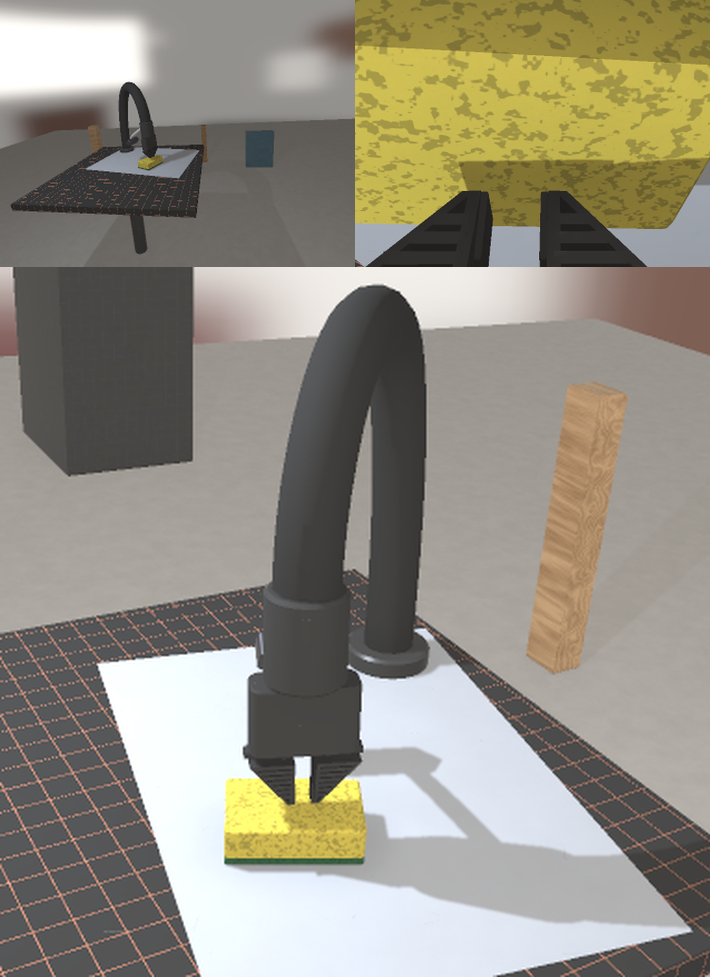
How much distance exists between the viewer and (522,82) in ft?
0.336

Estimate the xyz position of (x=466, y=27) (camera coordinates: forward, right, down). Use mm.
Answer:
(103, -14, -22)

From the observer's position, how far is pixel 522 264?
26.5cm

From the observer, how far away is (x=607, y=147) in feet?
0.396

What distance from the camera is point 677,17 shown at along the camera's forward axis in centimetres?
10.9

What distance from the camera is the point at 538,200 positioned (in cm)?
14.2

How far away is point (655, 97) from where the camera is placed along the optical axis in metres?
0.106

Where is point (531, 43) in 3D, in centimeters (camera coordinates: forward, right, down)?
(10.1, 0.0, -1.9)

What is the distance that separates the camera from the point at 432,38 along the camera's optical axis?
3.95 inches

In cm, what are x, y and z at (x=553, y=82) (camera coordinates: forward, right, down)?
(10.2, 0.4, -1.1)

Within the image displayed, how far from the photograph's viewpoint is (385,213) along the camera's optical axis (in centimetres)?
14.7

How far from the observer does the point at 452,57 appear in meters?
0.099
